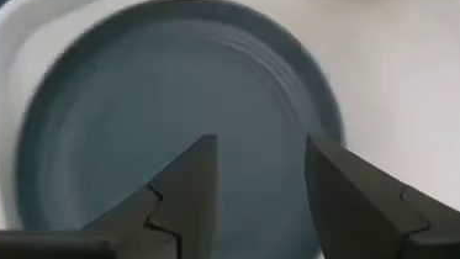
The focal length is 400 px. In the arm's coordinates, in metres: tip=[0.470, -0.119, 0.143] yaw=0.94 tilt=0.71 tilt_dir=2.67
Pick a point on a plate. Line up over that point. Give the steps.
Plate: at (160, 102)
Where the gripper would land: (273, 188)
Error right in the picture ≈ -0.070 m
Error up in the picture ≈ 0.054 m
Picture right, in the arm's axes = (cos(yaw), sin(yaw)) = (cos(0.94), sin(0.94)) = (0.590, 0.808)
Picture up, in the arm's axes = (-sin(yaw), cos(yaw)) = (-0.808, 0.590)
Move = error right × picture right + error up × picture up = -0.070 × (0.590, 0.808) + 0.054 × (-0.808, 0.590) = (-0.085, -0.025) m
Target = tip + move = (0.470, -0.119) + (-0.085, -0.025) = (0.385, -0.144) m
Distance to move = √((-0.085)² + (-0.025)²) = 0.089 m
Lined up to begin with (within 0.02 m)? 0.089 ≥ 0.02, so no
